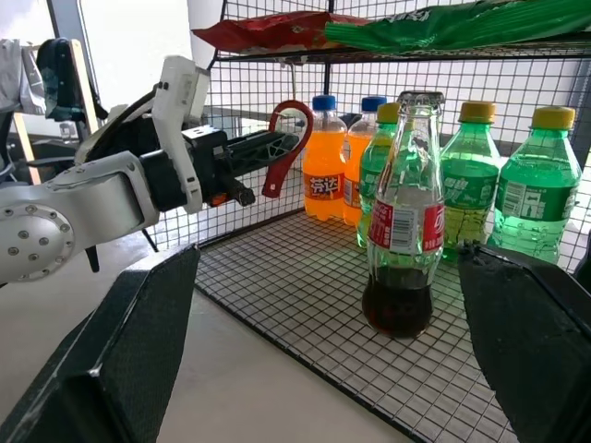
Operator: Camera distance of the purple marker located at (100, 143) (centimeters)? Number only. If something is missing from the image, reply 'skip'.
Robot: skip
